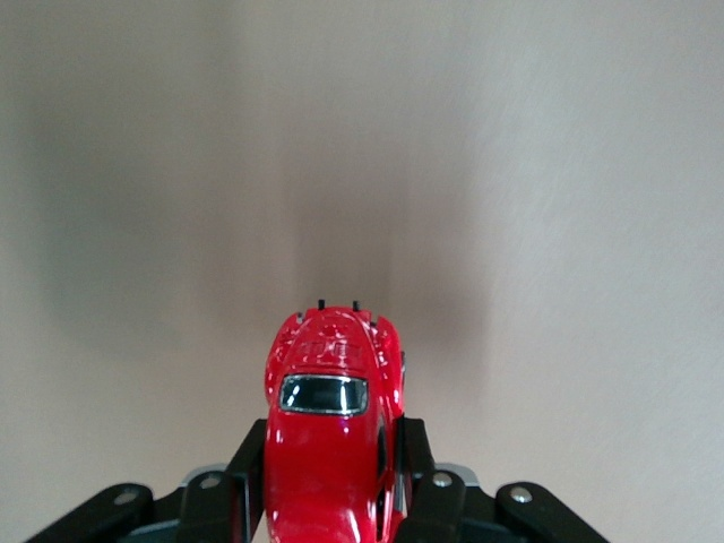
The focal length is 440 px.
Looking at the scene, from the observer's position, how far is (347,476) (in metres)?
0.122

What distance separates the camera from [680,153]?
164 mm

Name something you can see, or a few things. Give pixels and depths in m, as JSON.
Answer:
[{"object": "little car", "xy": [330, 434], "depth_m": 0.123}]

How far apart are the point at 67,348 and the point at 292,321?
0.526ft

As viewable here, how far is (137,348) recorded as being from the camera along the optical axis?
8.79 inches

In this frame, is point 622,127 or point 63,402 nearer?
point 622,127

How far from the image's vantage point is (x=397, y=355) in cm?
14.8

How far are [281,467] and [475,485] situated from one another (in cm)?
5.5

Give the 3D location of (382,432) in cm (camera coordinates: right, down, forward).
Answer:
(0.5, 4.7, 13.1)

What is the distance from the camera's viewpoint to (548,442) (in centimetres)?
19.5

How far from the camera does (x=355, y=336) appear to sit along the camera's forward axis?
136 mm

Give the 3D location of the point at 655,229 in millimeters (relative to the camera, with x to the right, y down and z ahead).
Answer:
(114, -19, 170)

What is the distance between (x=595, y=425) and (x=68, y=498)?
286 millimetres

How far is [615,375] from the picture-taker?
185 mm

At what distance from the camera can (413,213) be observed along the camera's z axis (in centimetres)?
18.6

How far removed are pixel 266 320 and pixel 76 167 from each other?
116 mm

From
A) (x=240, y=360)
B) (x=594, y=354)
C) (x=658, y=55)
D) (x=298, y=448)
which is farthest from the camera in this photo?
(x=240, y=360)

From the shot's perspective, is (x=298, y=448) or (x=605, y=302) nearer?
(x=298, y=448)
